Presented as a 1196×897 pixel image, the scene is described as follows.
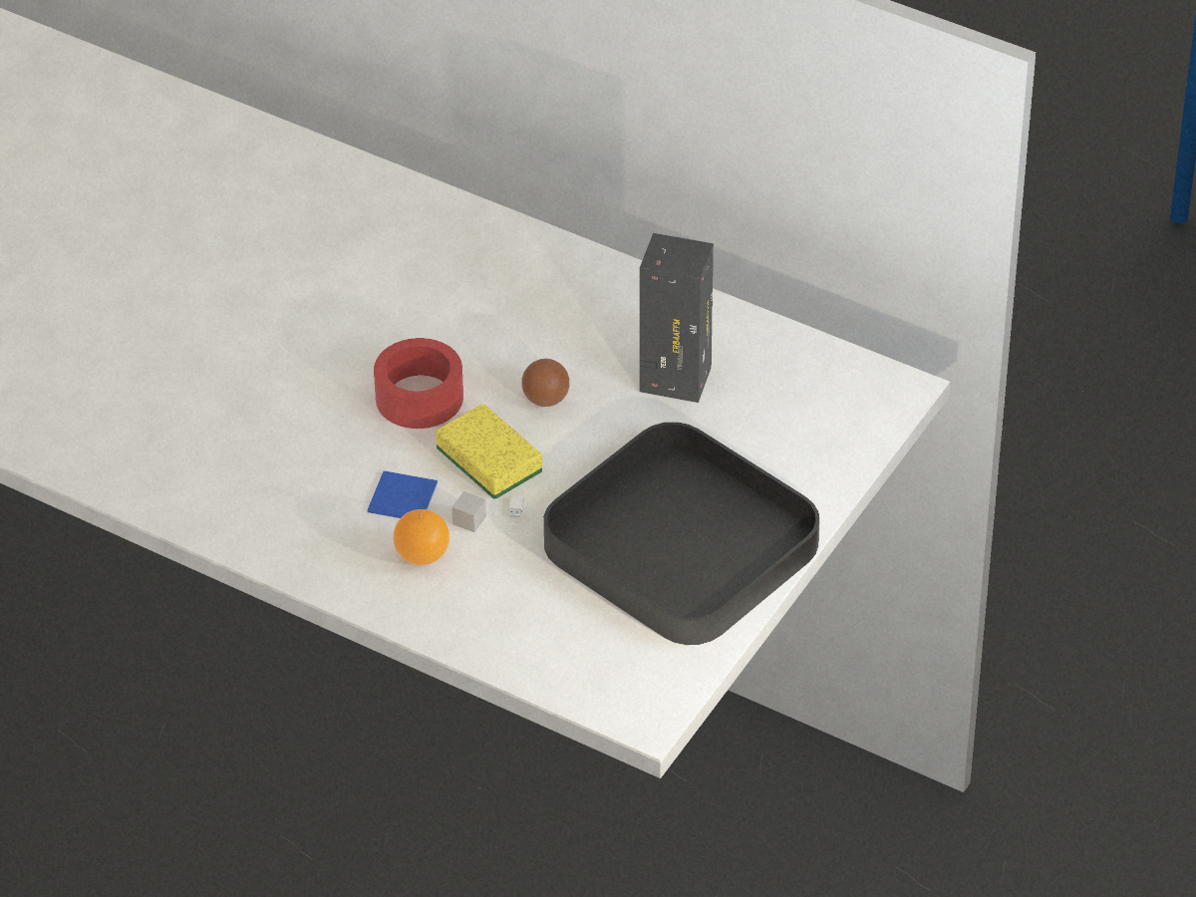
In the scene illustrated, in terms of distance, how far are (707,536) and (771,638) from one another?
0.90 m

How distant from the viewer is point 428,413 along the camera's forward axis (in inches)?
183.24

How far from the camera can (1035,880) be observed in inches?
208.88

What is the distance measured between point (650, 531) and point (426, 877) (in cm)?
95.2

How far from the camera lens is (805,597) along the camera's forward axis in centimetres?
532.7

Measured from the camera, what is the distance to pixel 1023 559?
5.72m

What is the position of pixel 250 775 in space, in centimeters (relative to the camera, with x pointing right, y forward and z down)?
(-47.4, 544.5, 44.7)

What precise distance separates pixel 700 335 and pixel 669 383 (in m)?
0.09

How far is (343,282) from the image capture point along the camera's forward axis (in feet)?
15.91

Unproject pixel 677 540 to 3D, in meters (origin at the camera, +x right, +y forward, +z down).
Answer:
(0.090, 4.536, 0.105)

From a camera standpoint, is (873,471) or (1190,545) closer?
(873,471)

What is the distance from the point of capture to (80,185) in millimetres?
4979

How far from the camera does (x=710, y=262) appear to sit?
4.60m

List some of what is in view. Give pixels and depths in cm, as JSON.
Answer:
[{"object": "block", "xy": [468, 511], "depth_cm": 453.5}]

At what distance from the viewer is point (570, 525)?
14.939 feet

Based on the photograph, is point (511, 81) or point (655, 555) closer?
point (655, 555)

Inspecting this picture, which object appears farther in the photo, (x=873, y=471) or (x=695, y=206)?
(x=695, y=206)

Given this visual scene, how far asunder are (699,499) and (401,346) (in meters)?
0.41
